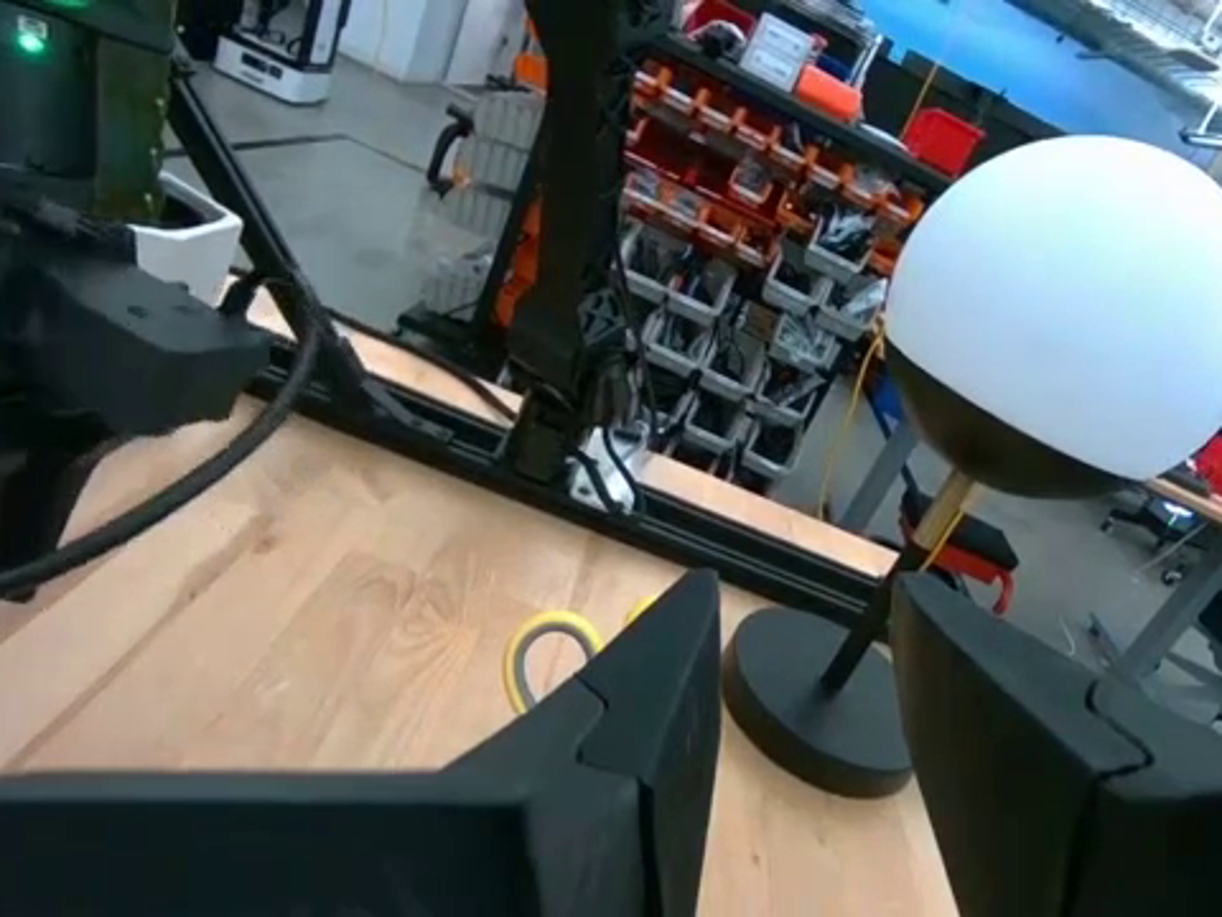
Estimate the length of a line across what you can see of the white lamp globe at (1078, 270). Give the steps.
Physical size ≈ 18.5 cm
Edges: (1078, 136), (1078, 495)
Apparent size = 495 - 136 = 359 px
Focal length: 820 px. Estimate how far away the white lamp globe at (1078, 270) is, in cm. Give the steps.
Distance from the camera = focal length * physical size / apparent size = 820 * 18.5 / 359 = 42.3 cm
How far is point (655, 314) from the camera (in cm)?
219.9
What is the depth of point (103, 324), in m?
0.244
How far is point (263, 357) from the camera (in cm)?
29.1
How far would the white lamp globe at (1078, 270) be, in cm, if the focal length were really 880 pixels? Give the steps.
Distance from the camera = focal length * physical size / apparent size = 880 * 18.5 / 359 = 45.3 cm
